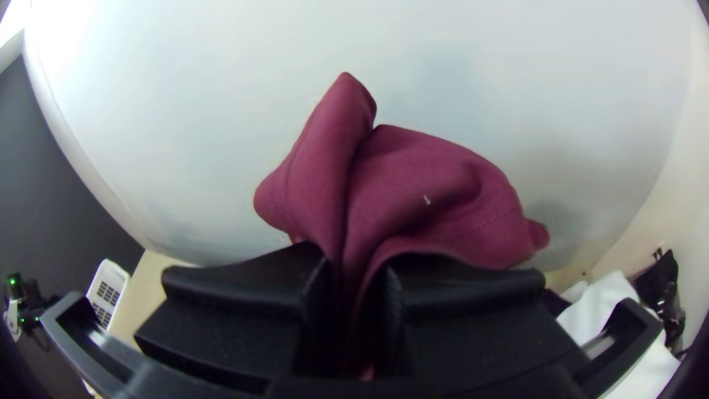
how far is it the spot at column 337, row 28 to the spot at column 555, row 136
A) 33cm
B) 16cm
A
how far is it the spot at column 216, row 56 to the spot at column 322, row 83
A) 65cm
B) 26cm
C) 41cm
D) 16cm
D
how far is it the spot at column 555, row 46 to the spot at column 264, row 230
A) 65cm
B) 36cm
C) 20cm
A
